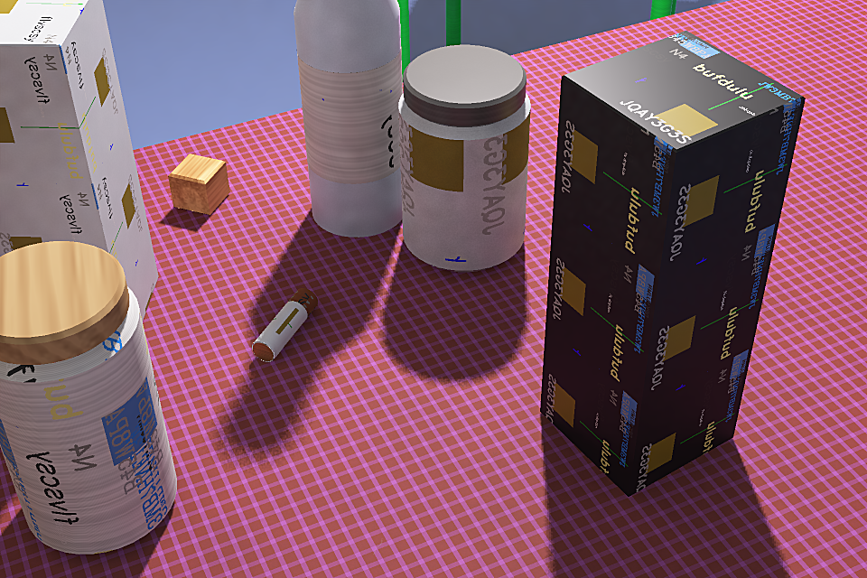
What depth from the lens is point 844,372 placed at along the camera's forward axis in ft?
2.132

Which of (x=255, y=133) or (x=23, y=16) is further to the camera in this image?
(x=255, y=133)

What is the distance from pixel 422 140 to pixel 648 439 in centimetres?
21.0

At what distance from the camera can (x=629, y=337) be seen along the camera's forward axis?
531 mm

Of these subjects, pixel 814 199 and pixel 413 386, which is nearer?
pixel 413 386

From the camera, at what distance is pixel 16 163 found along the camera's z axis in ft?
1.935

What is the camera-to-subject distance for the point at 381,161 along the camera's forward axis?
0.718 m

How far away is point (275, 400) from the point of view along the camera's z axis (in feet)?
2.095

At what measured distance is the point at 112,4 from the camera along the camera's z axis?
2498mm

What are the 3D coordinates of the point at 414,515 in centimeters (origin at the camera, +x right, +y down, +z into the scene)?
(-0.9, 10.8, 57.8)

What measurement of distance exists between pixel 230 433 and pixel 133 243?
12.6 cm

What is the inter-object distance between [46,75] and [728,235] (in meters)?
0.316

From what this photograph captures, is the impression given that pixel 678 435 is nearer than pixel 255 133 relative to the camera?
Yes

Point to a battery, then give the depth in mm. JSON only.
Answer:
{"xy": [284, 325], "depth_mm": 665}

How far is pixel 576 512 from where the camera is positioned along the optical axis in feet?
1.897

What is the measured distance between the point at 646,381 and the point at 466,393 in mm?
132

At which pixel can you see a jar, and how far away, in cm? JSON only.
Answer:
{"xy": [79, 400], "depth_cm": 49.6}

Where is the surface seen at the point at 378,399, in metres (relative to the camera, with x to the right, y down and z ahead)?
(-0.029, 0.058, 0.638)

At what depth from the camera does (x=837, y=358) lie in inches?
25.91
